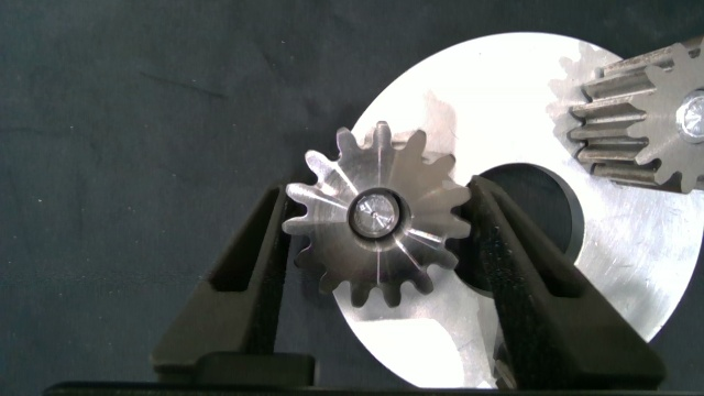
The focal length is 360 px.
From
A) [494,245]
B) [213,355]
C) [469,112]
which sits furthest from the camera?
[469,112]

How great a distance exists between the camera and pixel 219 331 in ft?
0.229

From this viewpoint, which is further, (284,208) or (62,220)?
(62,220)

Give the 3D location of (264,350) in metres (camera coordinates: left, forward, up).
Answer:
(0.020, 0.080, -0.035)

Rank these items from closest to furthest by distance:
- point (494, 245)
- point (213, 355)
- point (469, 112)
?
point (213, 355), point (494, 245), point (469, 112)

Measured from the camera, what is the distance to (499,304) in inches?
3.69

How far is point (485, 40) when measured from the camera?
0.120m

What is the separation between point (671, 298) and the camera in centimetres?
13.2

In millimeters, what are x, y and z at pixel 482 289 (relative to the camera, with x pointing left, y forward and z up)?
(-48, 131, -34)

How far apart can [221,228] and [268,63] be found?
0.062 m

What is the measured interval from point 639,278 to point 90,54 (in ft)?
0.700

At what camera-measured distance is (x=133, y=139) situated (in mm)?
129

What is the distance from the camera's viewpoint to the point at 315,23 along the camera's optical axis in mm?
124

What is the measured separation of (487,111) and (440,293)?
6.5cm

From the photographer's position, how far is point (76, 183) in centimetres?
13.1

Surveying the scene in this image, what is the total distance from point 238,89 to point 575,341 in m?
0.122

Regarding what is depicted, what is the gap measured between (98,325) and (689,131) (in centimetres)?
20.8

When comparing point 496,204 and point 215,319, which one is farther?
point 496,204

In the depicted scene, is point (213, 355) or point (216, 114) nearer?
point (213, 355)

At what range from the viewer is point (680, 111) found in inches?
3.87

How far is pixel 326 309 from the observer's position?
5.43 inches

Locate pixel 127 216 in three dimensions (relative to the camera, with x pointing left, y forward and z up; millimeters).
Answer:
(84, 132, -7)

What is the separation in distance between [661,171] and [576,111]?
0.030m
